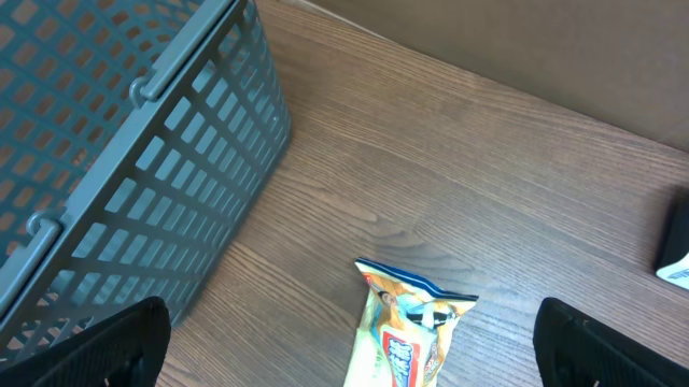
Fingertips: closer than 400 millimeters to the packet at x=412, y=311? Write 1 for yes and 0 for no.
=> 1
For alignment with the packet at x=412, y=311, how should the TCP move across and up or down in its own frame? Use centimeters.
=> You'd move 6.9 centimeters to the right and 18.9 centimeters down.
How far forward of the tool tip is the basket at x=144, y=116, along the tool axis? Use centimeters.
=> About 14.8 centimeters, forward only.
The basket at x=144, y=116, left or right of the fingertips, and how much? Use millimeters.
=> 127 millimeters to the left, approximately.
